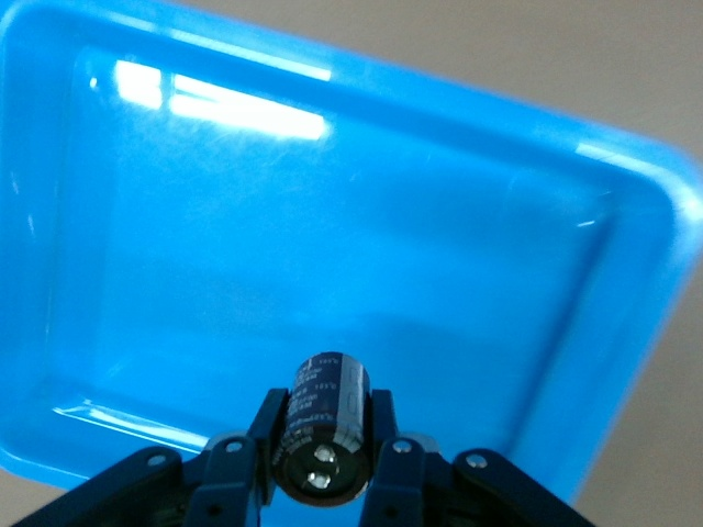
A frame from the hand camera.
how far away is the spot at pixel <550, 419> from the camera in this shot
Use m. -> approx. 0.230 m
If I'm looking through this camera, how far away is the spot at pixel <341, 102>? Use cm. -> approx. 19.7 cm
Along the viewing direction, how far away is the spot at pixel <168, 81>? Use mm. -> approx. 211 mm
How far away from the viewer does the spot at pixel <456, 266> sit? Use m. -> approx. 0.227 m
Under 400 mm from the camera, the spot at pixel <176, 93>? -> yep
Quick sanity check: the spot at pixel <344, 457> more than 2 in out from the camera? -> yep
